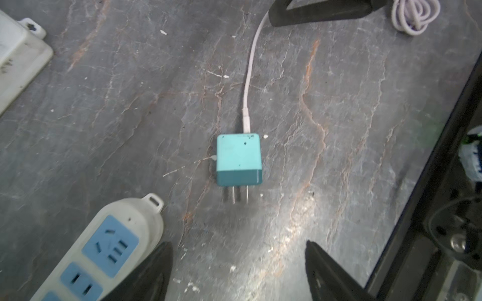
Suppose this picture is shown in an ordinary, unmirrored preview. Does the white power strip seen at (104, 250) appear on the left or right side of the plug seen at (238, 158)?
left
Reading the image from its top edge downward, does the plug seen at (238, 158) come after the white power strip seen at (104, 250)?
no
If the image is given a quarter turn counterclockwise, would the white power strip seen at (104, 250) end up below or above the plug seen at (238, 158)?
below
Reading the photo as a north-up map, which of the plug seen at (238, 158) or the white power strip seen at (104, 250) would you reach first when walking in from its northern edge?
the plug
